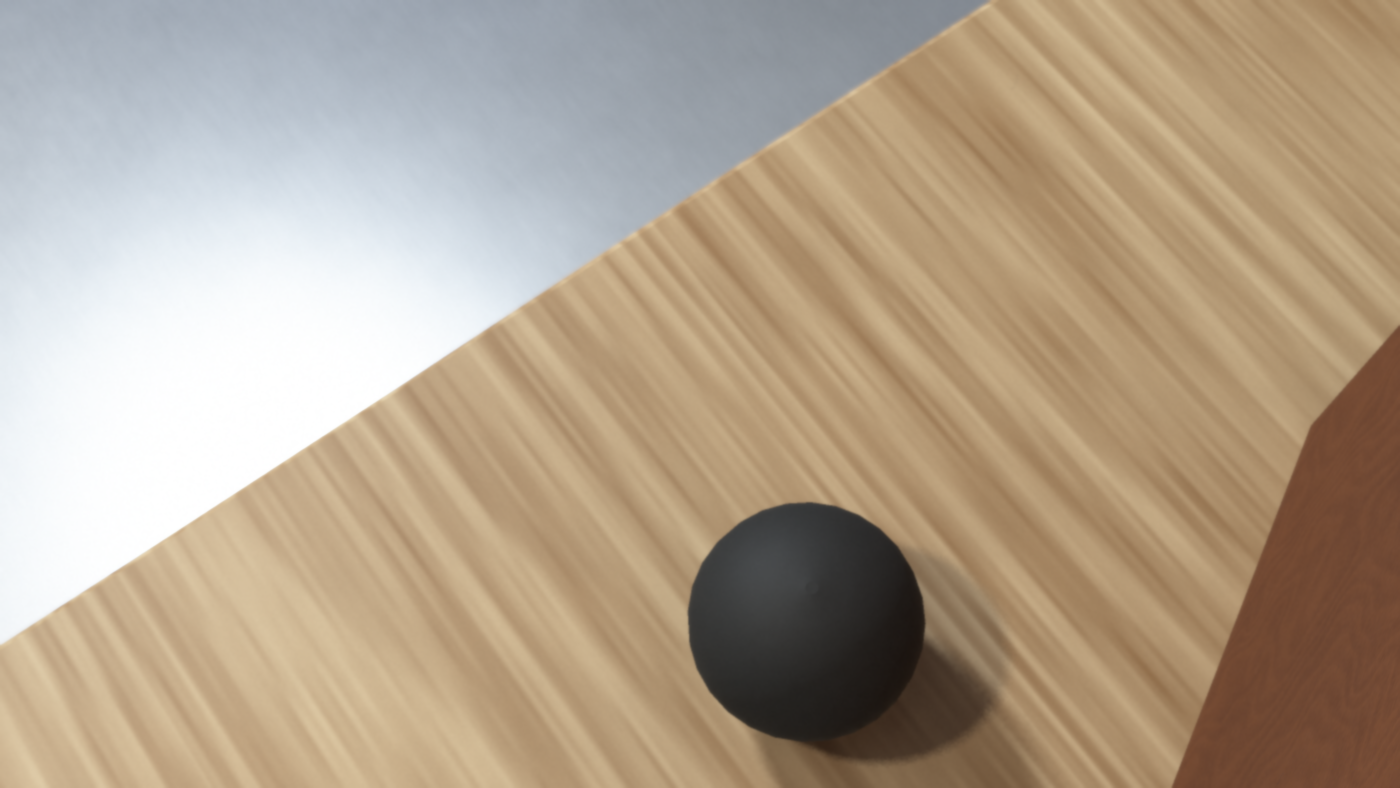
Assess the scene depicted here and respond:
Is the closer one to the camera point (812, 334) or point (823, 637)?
point (823, 637)

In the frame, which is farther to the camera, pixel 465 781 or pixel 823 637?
pixel 465 781

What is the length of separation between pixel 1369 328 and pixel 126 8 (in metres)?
1.082

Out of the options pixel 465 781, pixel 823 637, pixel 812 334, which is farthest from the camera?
pixel 812 334

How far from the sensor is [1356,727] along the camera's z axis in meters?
0.210

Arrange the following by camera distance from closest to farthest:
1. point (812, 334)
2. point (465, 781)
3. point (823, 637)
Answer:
point (823, 637) < point (465, 781) < point (812, 334)

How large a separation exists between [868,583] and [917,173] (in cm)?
11.3

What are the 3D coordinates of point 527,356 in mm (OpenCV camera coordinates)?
(-36, -8, 350)

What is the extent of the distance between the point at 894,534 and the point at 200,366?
877 millimetres

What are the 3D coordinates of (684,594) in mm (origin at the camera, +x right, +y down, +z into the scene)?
(-3, 39, 331)

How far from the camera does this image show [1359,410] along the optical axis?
300mm

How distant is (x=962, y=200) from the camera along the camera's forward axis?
364 millimetres

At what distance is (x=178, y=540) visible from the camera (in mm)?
336

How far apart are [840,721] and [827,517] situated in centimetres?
3.5

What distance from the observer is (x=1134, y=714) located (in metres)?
0.321

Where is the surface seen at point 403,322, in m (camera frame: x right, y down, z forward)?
(-0.199, -0.048, 1.139)

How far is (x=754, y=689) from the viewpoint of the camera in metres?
0.290

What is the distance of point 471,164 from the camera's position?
46.70 inches

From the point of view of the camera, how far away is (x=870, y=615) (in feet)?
0.943

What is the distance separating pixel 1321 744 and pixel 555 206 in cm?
98.3

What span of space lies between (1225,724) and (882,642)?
6.1 centimetres

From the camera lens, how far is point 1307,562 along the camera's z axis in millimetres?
285
